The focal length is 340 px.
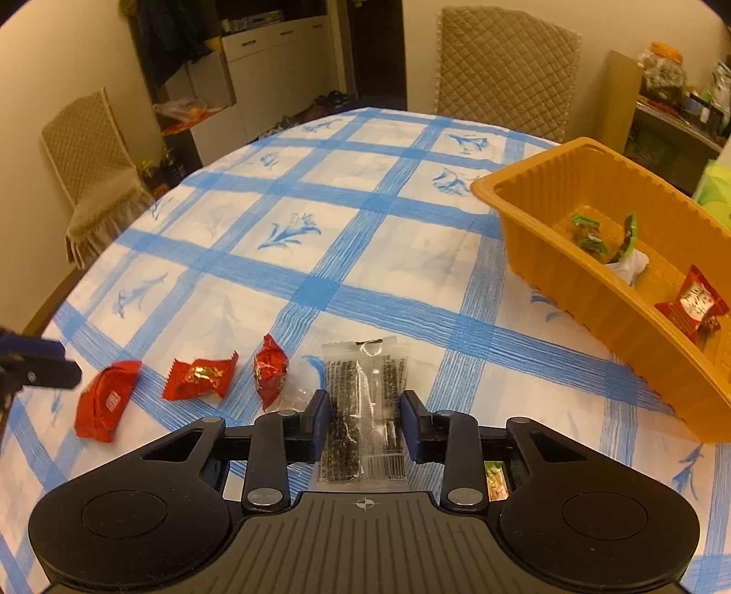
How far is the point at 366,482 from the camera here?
124 mm

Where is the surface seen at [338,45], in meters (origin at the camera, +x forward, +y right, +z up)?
(2.263, -0.240, 2.332)

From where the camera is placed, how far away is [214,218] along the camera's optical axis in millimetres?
320

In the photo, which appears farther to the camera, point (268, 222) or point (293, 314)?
point (268, 222)

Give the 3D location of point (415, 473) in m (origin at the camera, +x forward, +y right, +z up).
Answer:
(0.149, 0.023, -0.074)

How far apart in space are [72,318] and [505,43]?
1.145 meters

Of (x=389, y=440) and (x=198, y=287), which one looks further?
(x=198, y=287)

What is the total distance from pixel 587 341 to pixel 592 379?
3.0cm

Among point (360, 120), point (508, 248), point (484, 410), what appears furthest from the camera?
point (360, 120)

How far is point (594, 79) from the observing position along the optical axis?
2.438 ft

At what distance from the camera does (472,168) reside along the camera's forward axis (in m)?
0.340

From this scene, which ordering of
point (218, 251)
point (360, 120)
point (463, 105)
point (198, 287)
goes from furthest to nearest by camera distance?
point (463, 105) → point (360, 120) → point (218, 251) → point (198, 287)

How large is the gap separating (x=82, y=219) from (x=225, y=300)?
1543 mm

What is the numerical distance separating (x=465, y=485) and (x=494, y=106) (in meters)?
1.103

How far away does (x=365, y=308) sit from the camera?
0.229m

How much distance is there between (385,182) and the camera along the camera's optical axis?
0.327m

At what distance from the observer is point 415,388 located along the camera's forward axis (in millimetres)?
191

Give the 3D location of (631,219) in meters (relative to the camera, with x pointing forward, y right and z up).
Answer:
(0.218, 0.227, 0.083)

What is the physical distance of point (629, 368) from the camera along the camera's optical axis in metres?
0.179

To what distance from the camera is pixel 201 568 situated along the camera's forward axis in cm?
3.6

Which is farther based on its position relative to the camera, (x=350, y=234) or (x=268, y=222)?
(x=268, y=222)

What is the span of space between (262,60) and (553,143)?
7.345 feet

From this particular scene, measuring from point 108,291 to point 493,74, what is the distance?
106.9cm
